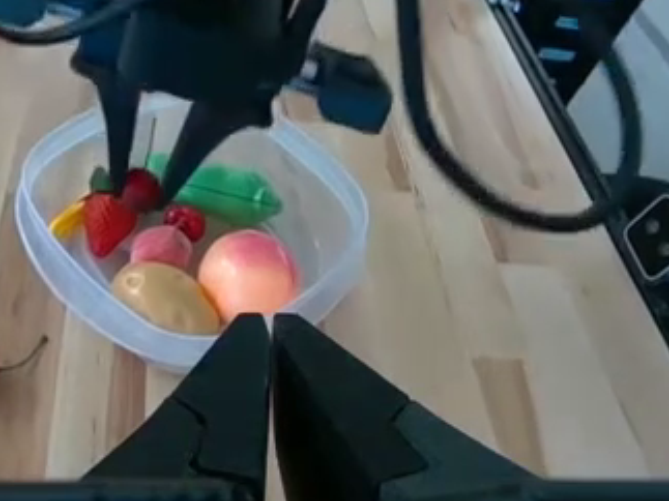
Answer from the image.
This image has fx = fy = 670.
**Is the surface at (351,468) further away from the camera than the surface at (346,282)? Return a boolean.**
False

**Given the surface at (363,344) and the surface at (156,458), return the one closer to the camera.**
The surface at (156,458).

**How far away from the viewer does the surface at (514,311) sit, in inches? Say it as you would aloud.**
Seventeen inches.

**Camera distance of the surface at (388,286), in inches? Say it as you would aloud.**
Sixteen inches.

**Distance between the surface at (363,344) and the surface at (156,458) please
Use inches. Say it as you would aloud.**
Thirteen inches.

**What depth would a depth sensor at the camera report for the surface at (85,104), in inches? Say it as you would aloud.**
Seventeen inches.

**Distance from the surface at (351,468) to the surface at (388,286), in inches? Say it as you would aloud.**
Fourteen inches.

